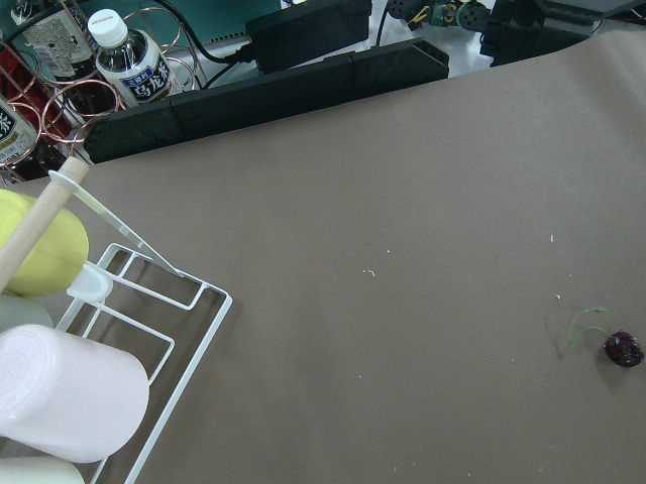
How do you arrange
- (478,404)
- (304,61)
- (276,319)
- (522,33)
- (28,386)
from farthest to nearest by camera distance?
(304,61) → (522,33) → (276,319) → (478,404) → (28,386)

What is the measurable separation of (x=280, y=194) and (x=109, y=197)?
0.575 ft

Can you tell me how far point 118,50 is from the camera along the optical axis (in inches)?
17.13

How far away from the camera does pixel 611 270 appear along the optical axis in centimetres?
40.5

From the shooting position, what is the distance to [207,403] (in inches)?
15.26

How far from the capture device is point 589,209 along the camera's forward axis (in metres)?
0.429

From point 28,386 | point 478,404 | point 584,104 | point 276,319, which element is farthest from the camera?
point 584,104

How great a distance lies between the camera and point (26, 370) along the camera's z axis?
9.69 inches

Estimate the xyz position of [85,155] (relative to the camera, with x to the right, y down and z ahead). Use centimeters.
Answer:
(-28.9, -10.8, 57.0)

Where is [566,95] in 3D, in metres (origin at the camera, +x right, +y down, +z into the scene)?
(0.250, -0.154, 0.481)

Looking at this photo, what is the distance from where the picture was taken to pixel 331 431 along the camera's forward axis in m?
0.371

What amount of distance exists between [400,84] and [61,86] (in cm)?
39.6

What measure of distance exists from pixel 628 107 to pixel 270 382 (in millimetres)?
439

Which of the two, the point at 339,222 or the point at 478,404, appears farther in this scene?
the point at 339,222

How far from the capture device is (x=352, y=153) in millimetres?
474

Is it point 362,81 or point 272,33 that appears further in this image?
point 272,33

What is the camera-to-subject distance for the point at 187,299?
425mm

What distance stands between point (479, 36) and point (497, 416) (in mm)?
502

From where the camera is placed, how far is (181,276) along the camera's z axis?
0.432 m

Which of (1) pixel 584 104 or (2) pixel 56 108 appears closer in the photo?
(1) pixel 584 104

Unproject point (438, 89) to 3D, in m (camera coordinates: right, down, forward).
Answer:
(0.122, -0.165, 0.497)

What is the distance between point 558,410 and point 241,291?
277mm

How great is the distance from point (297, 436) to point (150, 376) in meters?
0.135
